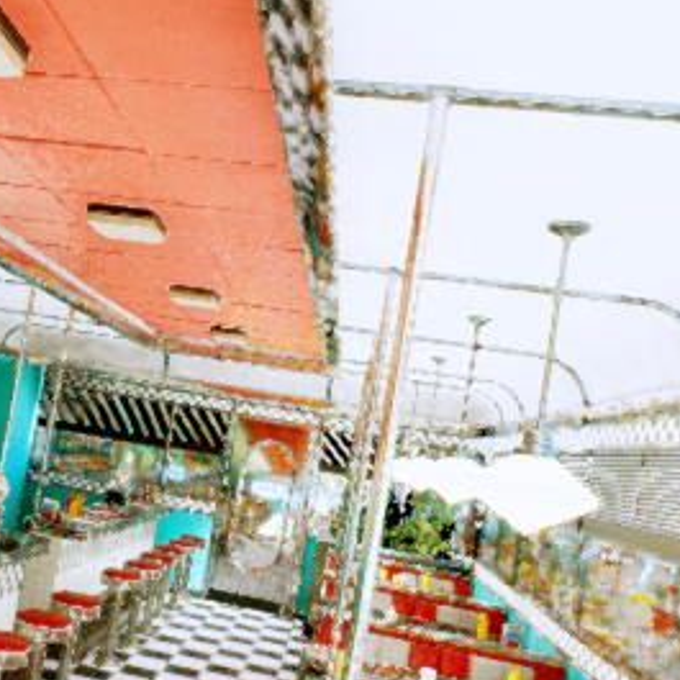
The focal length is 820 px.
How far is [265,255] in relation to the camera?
4731 mm

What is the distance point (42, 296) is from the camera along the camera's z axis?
22.5ft

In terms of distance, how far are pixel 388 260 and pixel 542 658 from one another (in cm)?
325

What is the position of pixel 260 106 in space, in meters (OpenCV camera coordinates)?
(-0.28, -0.75, 2.68)

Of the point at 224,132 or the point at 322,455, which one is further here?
the point at 322,455

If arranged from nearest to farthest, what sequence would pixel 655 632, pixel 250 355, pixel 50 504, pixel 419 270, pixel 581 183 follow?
pixel 419 270 → pixel 581 183 → pixel 655 632 → pixel 50 504 → pixel 250 355

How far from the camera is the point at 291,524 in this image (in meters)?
10.8

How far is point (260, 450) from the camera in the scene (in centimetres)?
1095

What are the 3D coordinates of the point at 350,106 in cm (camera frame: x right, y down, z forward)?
(1, -64, 234)

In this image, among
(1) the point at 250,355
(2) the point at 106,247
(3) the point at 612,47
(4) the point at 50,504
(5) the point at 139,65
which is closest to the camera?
(3) the point at 612,47

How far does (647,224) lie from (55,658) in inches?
232

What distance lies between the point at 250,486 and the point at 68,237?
6.52 meters

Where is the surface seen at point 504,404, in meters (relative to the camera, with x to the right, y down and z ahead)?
(1.55, 0.67, 8.78)

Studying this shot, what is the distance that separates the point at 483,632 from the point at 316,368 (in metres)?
3.38

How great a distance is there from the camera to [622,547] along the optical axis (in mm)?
5088

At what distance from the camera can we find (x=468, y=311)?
4993 mm

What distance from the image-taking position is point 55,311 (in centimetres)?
779

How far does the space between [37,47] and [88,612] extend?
14.2 feet

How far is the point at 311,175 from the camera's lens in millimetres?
2653

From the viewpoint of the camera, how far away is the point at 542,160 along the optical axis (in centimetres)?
260

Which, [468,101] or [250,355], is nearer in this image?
[468,101]

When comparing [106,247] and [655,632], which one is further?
[106,247]

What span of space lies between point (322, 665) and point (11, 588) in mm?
2518
